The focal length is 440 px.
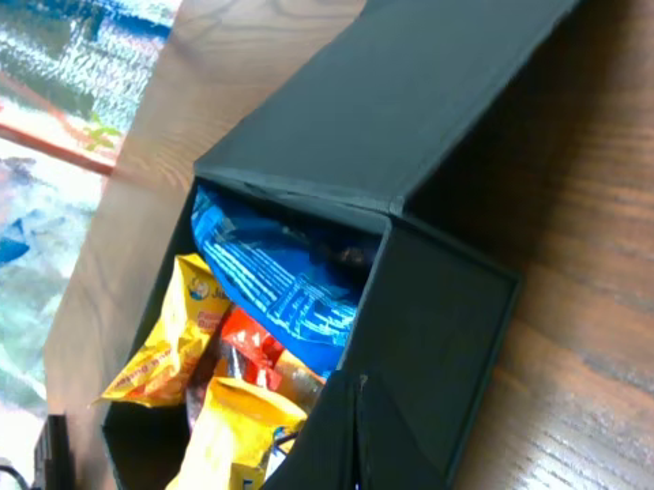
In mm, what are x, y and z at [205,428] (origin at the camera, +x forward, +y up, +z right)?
(228, -93, -62)

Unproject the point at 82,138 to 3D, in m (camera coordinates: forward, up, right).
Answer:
(0.920, 0.218, -0.498)

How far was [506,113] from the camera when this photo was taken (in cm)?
21.1

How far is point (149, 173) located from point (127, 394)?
0.495 meters

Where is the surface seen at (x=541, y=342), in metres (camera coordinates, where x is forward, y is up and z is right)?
(0.168, -0.038, 0.084)

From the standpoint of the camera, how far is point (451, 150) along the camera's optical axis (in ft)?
0.459

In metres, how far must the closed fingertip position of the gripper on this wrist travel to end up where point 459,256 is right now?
0.082

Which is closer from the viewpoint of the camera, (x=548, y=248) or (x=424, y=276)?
(x=424, y=276)

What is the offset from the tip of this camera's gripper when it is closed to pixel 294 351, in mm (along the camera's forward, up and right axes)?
(80, -8, -17)

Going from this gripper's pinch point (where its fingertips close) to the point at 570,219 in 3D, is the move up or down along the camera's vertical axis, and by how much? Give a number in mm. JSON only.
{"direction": "up", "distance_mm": 45}

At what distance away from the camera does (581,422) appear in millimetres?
150

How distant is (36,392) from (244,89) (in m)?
0.919

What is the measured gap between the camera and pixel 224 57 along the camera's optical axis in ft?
1.891

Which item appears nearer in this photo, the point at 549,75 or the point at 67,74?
the point at 549,75

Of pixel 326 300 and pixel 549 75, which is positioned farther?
pixel 549 75

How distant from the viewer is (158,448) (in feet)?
0.949

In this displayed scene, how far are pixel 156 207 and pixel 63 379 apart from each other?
36.3 cm

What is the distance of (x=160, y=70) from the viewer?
870 millimetres

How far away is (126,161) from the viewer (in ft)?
2.807

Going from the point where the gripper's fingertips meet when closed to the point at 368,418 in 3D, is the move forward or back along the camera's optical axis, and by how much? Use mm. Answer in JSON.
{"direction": "back", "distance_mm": 24}

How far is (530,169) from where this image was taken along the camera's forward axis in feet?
0.630

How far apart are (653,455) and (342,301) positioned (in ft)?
0.362

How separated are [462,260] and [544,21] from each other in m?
0.098

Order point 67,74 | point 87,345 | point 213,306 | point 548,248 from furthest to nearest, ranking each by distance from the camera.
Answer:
1. point 67,74
2. point 87,345
3. point 213,306
4. point 548,248

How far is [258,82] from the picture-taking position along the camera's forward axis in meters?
0.463

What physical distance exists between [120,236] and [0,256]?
1.243 ft

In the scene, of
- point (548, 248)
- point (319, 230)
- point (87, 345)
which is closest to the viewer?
point (548, 248)
